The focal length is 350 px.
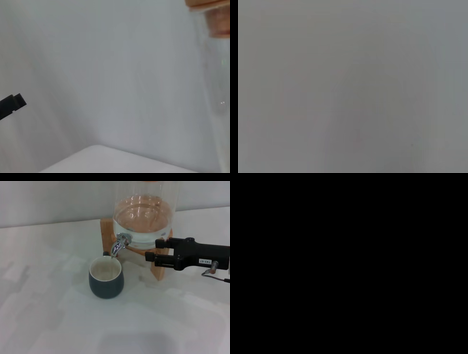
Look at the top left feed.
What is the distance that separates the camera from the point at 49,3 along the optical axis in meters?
0.82

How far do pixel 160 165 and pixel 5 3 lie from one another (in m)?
0.62

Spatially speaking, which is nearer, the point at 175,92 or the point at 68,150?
the point at 175,92

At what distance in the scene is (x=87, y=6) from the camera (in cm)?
71.2

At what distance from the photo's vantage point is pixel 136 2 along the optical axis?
60.5 cm

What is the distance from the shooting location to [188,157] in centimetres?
63.4

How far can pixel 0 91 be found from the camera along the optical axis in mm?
1248

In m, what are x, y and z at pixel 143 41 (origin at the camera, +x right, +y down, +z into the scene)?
(0.051, -0.080, 0.622)

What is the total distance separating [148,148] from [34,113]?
0.49m

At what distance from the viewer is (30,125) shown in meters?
1.15

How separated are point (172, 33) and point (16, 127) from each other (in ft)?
2.77

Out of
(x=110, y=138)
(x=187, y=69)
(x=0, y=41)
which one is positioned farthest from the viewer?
(x=0, y=41)

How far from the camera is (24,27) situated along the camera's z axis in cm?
95.2

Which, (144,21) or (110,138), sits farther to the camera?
(110,138)

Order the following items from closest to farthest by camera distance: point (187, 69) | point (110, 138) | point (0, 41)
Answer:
point (187, 69)
point (110, 138)
point (0, 41)

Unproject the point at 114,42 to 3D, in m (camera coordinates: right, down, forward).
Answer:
(-0.001, -0.087, 0.685)

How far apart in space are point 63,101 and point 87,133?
0.369ft

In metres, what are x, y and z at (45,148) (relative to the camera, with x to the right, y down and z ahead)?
(-0.224, 0.200, 1.126)

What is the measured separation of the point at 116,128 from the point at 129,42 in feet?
0.73

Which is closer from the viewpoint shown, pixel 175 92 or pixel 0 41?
pixel 175 92

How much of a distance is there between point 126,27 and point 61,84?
322 mm

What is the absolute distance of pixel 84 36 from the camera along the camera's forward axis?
75.6 centimetres

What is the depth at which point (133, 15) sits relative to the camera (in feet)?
2.04
